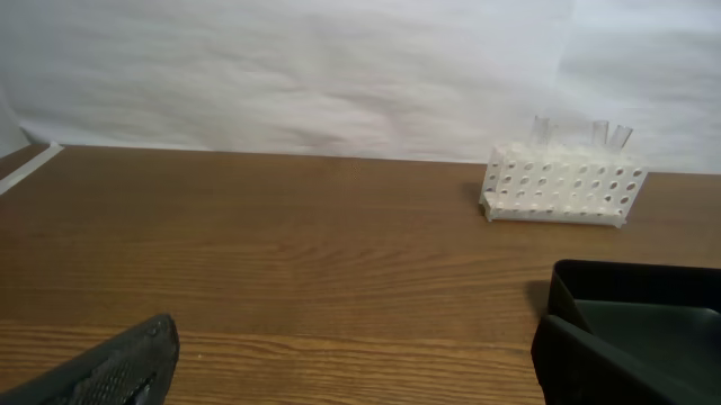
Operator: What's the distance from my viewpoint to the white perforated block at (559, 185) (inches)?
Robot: 17.5 in
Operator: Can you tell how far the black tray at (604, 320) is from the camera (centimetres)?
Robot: 32.9 cm
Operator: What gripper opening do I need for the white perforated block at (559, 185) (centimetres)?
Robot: 9.3 cm
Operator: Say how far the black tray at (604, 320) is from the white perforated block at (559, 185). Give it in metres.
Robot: 0.174 m
